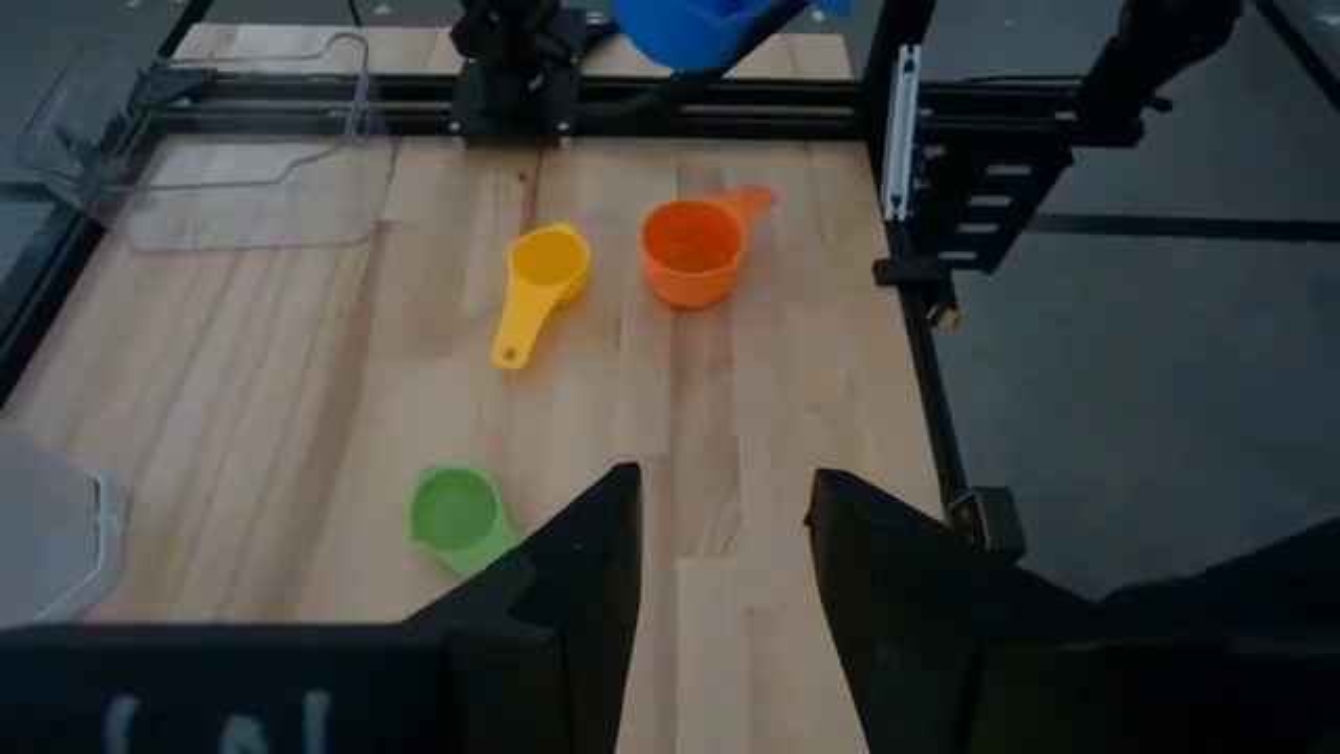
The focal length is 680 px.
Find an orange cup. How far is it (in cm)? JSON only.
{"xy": [696, 229], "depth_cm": 59.7}
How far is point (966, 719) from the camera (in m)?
0.06
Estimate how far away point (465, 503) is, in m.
0.48
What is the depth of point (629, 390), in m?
0.55
